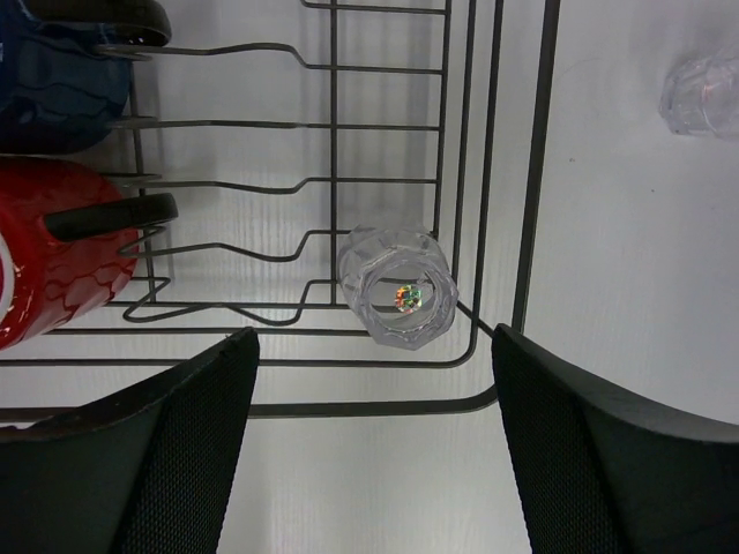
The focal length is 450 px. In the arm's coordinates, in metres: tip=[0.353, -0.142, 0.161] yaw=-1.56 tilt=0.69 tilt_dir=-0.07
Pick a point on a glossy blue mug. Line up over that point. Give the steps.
Glossy blue mug: pixel (62, 91)
Where the gripper would land: (363, 296)
Gap right in the image ≈ -0.128 m
Gap up in the image ≈ 0.090 m
Image right, in the arm's axes = (cos(yaw), sin(yaw)) = (cos(-1.56), sin(-1.56)) = (0.011, -1.000)
Image up, in the arm's axes = (-sin(yaw), cos(yaw)) = (1.000, 0.011)
Move = gap right * image right + gap up * image up = -0.128 * (0.011, -1.000) + 0.090 * (1.000, 0.011) = (0.089, 0.129) m
Target = tip + move = (0.353, -0.142) + (0.089, 0.129) = (0.442, -0.013) m
Distance to move = sqrt(0.089^2 + 0.129^2) = 0.157 m
Already lined up (within 0.02 m)? 0.157 >= 0.02, so no
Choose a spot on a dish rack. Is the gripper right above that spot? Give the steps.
Dish rack: pixel (142, 181)
Where the gripper would land: (363, 296)
Gap right in the image ≈ -0.129 m
Gap up in the image ≈ 0.054 m
Image right, in the arm's axes = (cos(yaw), sin(yaw)) = (cos(-1.56), sin(-1.56)) = (0.011, -1.000)
Image up, in the arm's axes = (-sin(yaw), cos(yaw)) = (1.000, 0.011)
Move = gap right * image right + gap up * image up = -0.129 * (0.011, -1.000) + 0.054 * (1.000, 0.011) = (0.053, 0.130) m
Target = tip + move = (0.353, -0.142) + (0.053, 0.130) = (0.406, -0.012) m
Distance to move = sqrt(0.053^2 + 0.130^2) = 0.140 m
Lined up (within 0.02 m)? 0.140 >= 0.02, so no
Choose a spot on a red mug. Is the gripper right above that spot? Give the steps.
Red mug: pixel (67, 224)
Where the gripper would land: (363, 296)
Gap right in the image ≈ -0.124 m
Gap up in the image ≈ 0.034 m
Image right, in the arm's axes = (cos(yaw), sin(yaw)) = (cos(-1.56), sin(-1.56)) = (0.011, -1.000)
Image up, in the arm's axes = (-sin(yaw), cos(yaw)) = (1.000, 0.011)
Move = gap right * image right + gap up * image up = -0.124 * (0.011, -1.000) + 0.034 * (1.000, 0.011) = (0.033, 0.124) m
Target = tip + move = (0.353, -0.142) + (0.033, 0.124) = (0.386, -0.018) m
Distance to move = sqrt(0.033^2 + 0.124^2) = 0.128 m
Lined up (within 0.02 m)? 0.128 >= 0.02, so no
